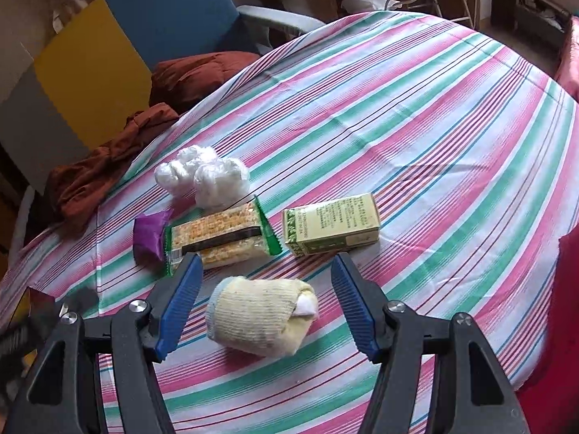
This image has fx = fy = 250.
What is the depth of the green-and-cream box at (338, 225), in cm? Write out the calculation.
Actual size ~ 7.2 cm
Endpoints: (283, 237), (379, 217)
Size in the image = sqrt((379 - 283)**2 + (237 - 217)**2) = 98 px
Distance = focal length * actual size / size in the image = 250 * 7.2 / 98 = 18.4 cm
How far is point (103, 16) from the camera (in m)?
0.562
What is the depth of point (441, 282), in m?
0.144
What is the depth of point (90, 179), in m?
0.335
